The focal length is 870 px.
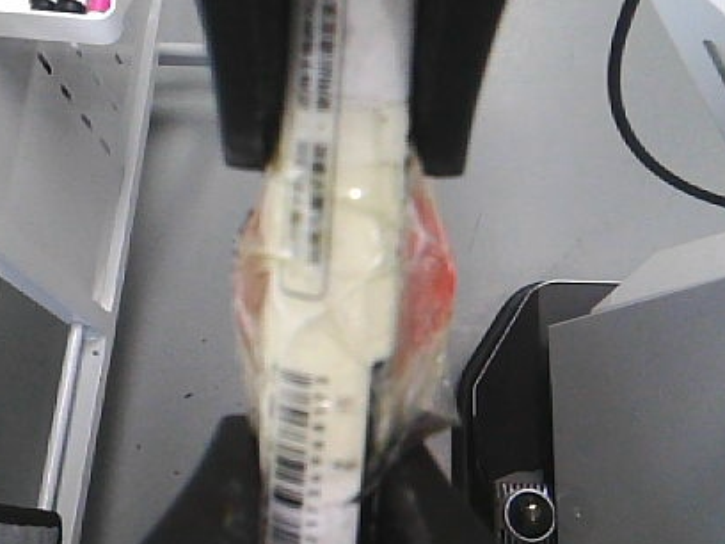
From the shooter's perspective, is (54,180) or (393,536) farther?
(54,180)

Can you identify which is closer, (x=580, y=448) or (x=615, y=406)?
(x=615, y=406)

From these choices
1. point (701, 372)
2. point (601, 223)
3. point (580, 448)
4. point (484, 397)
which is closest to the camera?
point (701, 372)

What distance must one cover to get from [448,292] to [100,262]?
0.604 metres

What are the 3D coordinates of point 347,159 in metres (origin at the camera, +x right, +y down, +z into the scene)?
(-0.002, -0.012, 0.091)

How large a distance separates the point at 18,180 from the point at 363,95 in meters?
0.484

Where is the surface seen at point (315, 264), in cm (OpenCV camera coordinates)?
(-0.5, -0.1, 9.4)

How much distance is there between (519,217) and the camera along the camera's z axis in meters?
1.143

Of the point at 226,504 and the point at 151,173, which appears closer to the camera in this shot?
the point at 226,504

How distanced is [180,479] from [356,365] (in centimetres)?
98.3

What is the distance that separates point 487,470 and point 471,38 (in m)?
0.847

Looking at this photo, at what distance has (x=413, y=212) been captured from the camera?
100 millimetres

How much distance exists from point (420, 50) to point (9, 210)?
0.473 m

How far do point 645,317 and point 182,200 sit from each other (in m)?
0.653

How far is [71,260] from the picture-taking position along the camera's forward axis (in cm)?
61.6

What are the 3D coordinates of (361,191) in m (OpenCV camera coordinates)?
(0.000, -0.009, 0.092)

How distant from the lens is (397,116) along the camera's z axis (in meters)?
0.092

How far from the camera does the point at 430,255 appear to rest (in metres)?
0.106

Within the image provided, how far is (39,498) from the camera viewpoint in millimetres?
598

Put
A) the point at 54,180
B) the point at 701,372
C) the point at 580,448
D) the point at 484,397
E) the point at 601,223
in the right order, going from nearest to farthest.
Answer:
the point at 54,180, the point at 701,372, the point at 580,448, the point at 484,397, the point at 601,223

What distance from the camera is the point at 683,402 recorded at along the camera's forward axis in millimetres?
642

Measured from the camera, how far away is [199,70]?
120.4 centimetres

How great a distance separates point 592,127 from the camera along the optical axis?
1.183m
